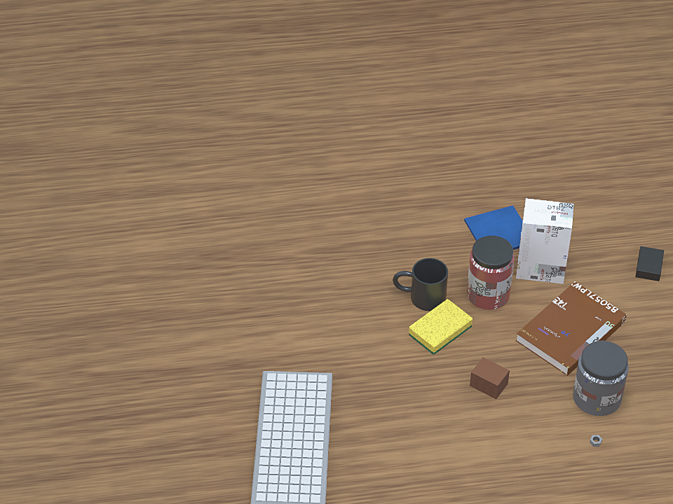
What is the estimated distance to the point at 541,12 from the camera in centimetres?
370.3

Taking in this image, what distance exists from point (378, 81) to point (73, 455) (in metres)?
1.161

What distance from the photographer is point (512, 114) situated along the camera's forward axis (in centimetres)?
346.5

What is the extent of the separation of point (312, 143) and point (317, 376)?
64.6cm

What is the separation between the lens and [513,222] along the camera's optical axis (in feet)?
10.611

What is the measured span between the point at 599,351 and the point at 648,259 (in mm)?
359

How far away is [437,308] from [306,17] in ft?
3.121

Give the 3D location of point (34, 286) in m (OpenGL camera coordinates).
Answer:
(-0.595, -0.068, -3.126)

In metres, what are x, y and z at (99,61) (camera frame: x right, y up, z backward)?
(-0.535, 0.429, -3.586)

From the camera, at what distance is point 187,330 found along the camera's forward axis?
10.002 feet

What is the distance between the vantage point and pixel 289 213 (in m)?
3.261

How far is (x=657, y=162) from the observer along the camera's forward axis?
3364mm

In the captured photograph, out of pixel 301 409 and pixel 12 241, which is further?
pixel 12 241

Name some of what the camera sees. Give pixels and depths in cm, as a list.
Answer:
- sponge (440, 326): 302.2 cm
- mug (425, 283): 302.8 cm

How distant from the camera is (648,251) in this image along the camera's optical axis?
3158mm

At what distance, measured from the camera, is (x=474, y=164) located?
336.0 cm

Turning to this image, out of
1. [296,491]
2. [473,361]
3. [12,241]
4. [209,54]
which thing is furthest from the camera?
[209,54]

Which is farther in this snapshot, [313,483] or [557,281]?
[557,281]
